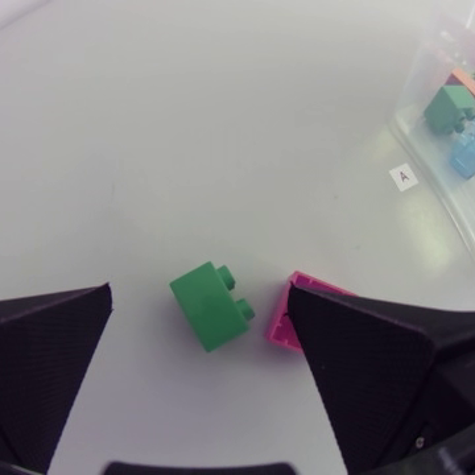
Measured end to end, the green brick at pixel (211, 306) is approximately 33 mm.
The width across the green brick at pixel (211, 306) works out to 20 mm.
